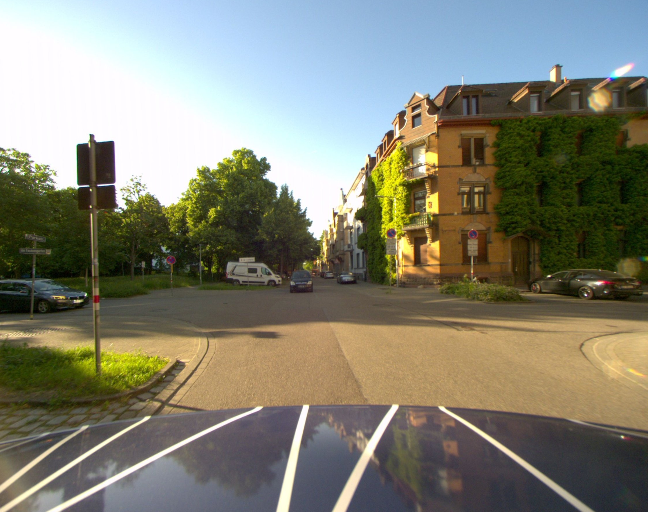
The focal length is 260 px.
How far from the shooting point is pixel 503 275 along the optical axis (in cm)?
1905

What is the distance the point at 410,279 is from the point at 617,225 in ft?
45.0

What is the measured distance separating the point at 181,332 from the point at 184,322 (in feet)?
5.92

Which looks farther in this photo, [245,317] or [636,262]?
[636,262]

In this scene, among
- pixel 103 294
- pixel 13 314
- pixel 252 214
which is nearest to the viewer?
pixel 13 314

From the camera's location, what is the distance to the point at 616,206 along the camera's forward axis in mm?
19184

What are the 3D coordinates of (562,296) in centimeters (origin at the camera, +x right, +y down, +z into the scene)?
(1316, 231, 1556)

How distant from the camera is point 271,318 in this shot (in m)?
8.97

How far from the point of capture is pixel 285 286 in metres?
27.6

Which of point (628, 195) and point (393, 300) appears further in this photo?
point (628, 195)

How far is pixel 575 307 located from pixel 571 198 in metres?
10.7

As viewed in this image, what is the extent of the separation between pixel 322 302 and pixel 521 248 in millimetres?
15307

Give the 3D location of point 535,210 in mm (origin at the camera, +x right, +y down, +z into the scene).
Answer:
(13961, -2958, 18865)

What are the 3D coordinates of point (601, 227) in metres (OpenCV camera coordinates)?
(18.67, -1.83, 19.44)

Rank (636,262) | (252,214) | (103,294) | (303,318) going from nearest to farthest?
(303,318), (103,294), (636,262), (252,214)

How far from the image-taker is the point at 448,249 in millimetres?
19003

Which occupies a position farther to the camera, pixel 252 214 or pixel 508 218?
pixel 252 214

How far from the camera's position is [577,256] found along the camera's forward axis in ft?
68.8

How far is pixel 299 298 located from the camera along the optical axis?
15.5 metres

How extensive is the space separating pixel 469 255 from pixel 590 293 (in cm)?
545

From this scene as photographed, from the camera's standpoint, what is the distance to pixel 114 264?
20.7 m

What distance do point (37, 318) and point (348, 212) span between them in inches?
1519

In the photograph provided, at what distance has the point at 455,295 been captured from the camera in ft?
50.3
